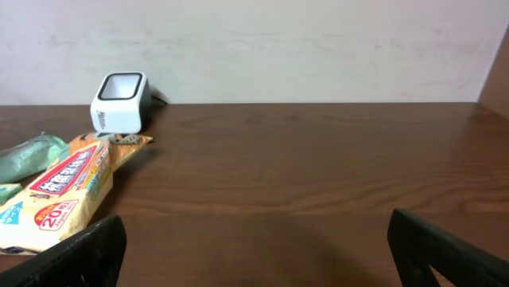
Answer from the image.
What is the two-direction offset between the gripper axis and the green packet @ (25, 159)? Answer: Left: 329 millimeters, then down: 105 millimeters.
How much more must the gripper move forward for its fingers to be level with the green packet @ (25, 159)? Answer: 252 millimeters.
